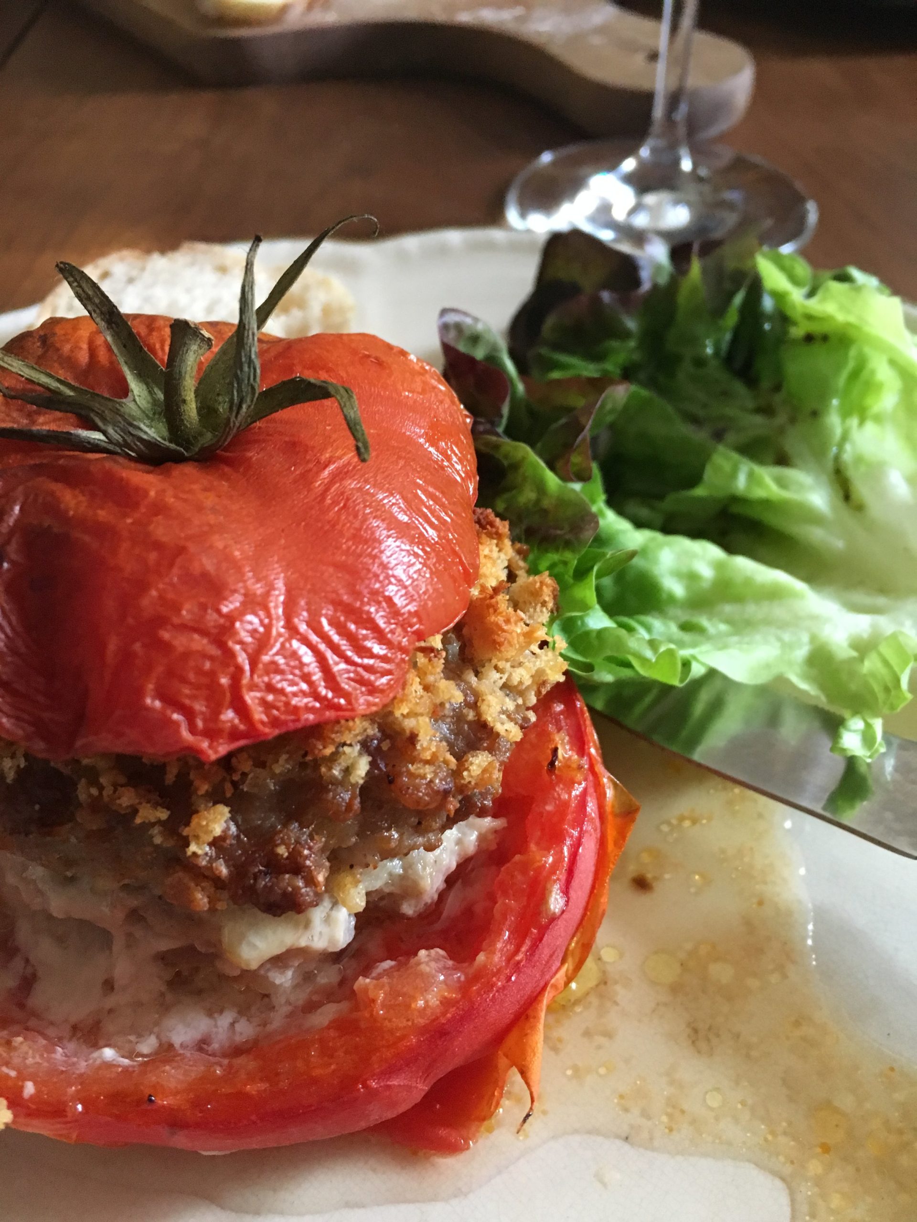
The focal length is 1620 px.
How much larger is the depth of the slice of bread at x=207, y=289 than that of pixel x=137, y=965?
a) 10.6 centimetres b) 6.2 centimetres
a
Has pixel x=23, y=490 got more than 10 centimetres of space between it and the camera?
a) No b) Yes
b
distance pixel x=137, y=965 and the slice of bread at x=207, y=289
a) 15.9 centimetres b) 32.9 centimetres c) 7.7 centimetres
a
